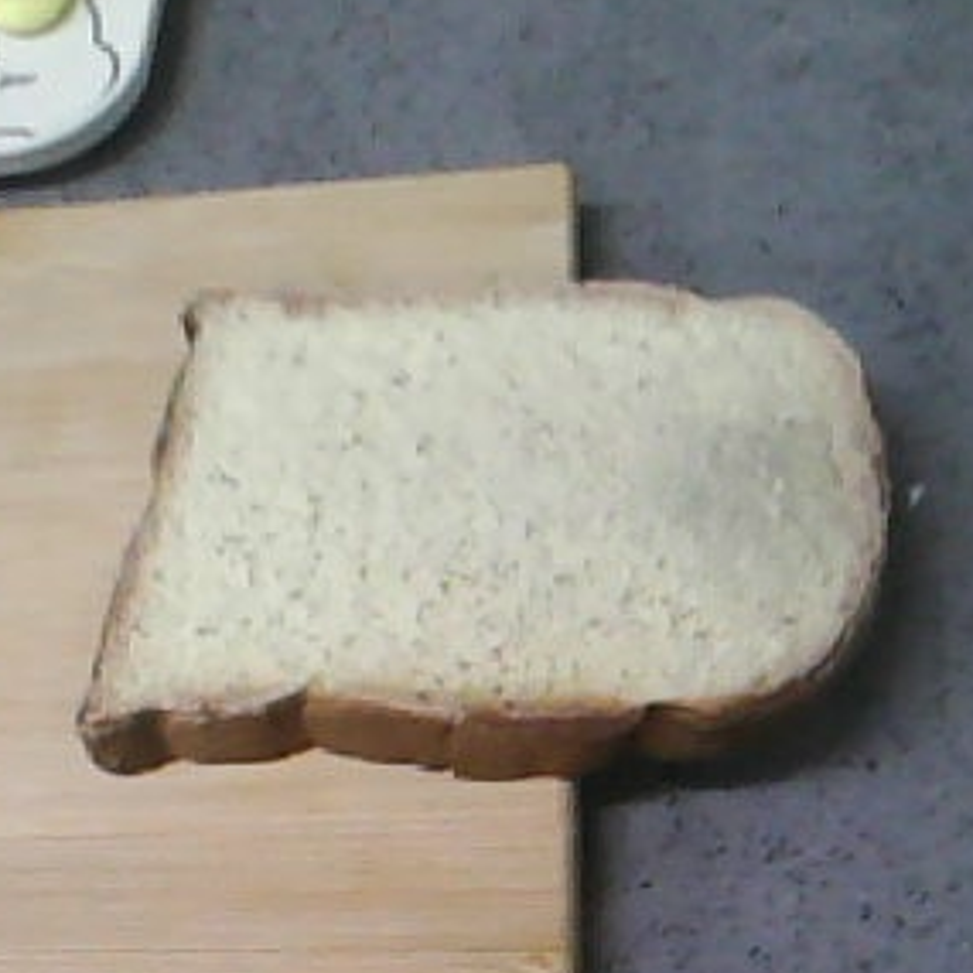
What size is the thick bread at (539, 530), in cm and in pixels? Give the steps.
Physical size ≈ 13.5 cm
Endpoints: (138, 530), (882, 530)
Size in pixels = 882 − 138 = 744 px
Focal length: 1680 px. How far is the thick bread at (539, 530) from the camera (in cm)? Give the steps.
Distance = focal length × physical size ÷ size in pixels = 1680 × 13.5 ÷ 744 = 30.5 cm
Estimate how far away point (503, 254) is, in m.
0.368
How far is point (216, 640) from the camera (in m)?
0.303
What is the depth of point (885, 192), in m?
0.380
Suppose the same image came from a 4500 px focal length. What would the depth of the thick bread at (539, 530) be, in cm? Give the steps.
Distance = focal length × physical size ÷ size in pixels = 4500 × 13.5 ÷ 744 = 81.7 cm
